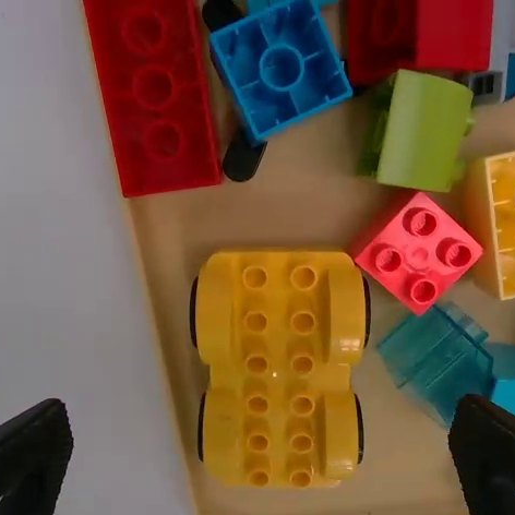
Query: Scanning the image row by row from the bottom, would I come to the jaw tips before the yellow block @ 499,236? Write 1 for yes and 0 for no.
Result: 1
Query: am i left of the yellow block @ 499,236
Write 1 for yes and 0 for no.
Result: 1
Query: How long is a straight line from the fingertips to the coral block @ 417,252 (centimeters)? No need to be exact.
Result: 8 cm
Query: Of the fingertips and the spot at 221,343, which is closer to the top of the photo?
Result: the spot at 221,343
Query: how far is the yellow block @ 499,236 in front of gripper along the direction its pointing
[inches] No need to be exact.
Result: 3 in
